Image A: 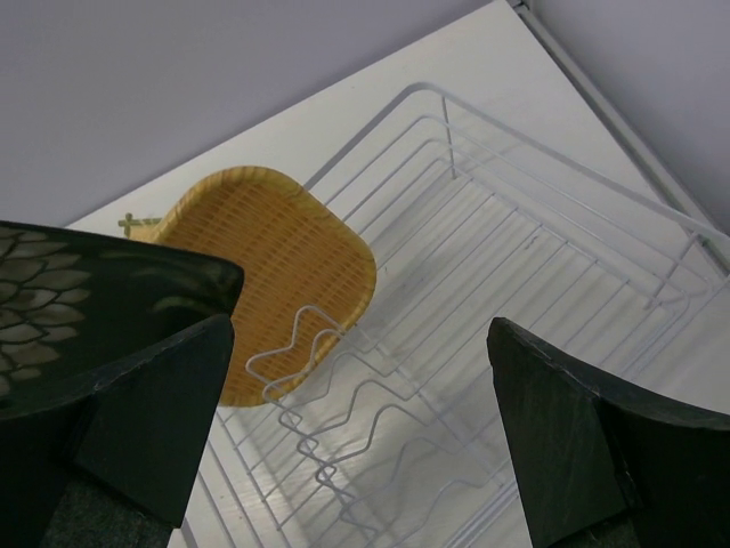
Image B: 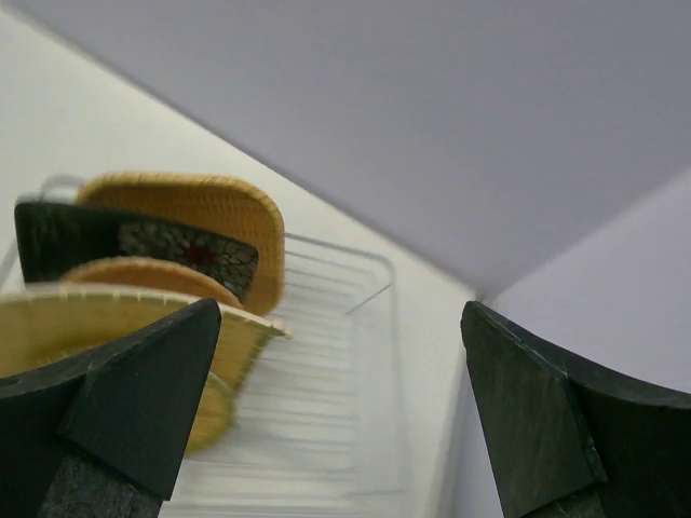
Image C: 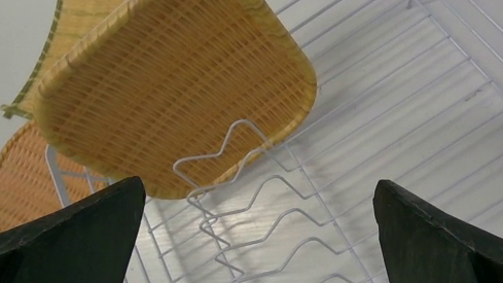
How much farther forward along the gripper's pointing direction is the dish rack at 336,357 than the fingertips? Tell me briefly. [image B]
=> Approximately 18.0 cm.
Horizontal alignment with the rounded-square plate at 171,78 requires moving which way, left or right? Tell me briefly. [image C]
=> Easy: left.
